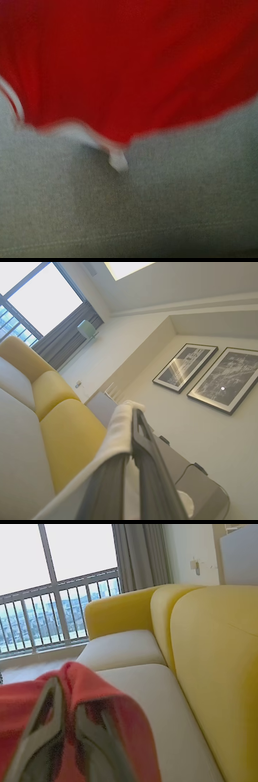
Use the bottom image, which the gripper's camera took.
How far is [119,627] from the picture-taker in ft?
9.300

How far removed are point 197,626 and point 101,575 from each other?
9.936 ft

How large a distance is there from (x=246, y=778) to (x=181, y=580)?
2.525 meters

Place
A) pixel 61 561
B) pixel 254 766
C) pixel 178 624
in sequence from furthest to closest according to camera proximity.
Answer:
pixel 61 561 > pixel 178 624 > pixel 254 766

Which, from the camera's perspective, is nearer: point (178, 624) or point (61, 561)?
point (178, 624)

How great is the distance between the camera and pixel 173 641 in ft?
4.883

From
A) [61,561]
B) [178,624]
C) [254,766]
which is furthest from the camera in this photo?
[61,561]

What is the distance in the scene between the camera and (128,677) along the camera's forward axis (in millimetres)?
1420

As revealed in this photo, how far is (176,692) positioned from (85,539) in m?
3.063

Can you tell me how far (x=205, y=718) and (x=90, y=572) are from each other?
3231mm

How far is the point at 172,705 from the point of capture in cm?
106.6

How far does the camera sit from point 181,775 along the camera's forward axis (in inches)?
27.21

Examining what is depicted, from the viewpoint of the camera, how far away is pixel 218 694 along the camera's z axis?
2.387ft

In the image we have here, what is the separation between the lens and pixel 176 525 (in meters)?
2.686

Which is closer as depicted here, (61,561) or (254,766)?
(254,766)

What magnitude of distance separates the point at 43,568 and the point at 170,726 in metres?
3.431

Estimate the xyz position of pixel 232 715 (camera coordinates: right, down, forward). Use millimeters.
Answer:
(191, 118, 630)

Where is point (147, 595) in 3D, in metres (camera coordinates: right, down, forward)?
(0.146, -0.497, 2.769)

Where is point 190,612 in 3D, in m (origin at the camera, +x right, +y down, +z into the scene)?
(0.201, -0.137, 1.111)

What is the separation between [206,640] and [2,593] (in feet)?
12.074

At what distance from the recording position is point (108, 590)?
3.868 metres

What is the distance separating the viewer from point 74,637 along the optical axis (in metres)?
4.007
